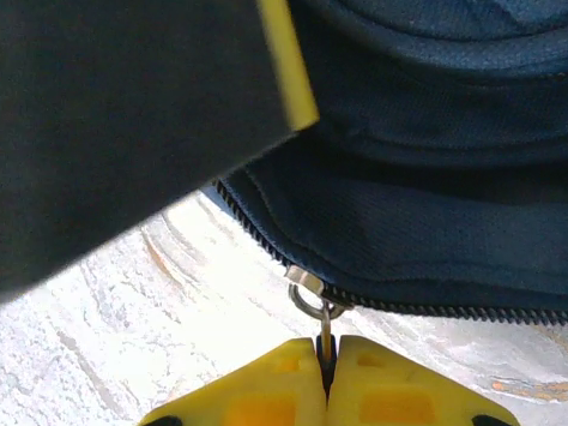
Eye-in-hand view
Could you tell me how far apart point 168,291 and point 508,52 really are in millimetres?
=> roughly 145 mm
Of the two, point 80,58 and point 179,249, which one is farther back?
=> point 179,249
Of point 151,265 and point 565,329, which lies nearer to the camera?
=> point 565,329
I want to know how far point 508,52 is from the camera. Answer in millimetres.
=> roughly 84 mm
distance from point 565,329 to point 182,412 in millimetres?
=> roughly 118 mm
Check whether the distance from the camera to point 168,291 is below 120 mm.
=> no
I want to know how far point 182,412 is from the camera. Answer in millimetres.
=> roughly 69 mm
